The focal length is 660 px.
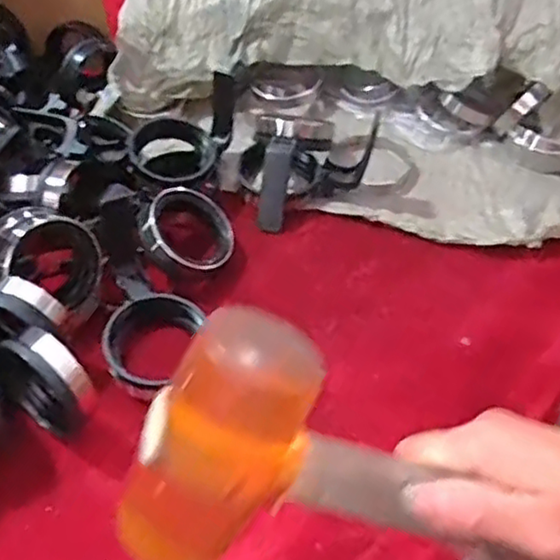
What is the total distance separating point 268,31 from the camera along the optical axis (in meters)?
0.646

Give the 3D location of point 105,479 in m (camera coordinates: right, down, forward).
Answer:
(-0.106, 0.119, 0.401)

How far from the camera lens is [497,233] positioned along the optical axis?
54.4 centimetres

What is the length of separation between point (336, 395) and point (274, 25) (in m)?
0.376

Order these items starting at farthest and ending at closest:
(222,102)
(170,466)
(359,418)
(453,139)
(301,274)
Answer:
(453,139), (222,102), (301,274), (359,418), (170,466)

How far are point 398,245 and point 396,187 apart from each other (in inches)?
2.66

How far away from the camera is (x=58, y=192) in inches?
19.17

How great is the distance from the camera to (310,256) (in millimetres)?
531

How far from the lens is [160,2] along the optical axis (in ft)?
2.201

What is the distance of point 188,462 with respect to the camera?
0.880ft

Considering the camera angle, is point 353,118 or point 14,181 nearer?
point 14,181

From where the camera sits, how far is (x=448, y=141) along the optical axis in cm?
63.5

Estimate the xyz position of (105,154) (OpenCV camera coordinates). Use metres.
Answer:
(-0.140, -0.101, 0.510)

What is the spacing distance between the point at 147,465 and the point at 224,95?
15.17 inches

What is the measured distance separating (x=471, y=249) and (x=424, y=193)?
73 mm

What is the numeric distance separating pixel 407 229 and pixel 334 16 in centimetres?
24.4

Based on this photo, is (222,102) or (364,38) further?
(364,38)

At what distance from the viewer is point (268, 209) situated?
1.799 ft

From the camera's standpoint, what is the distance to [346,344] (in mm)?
485

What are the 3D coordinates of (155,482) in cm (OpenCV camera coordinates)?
(-5.0, 8.0, 26.9)

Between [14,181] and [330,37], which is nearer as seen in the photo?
[14,181]

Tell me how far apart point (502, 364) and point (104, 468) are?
0.266 meters

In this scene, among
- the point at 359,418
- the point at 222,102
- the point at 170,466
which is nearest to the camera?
the point at 170,466
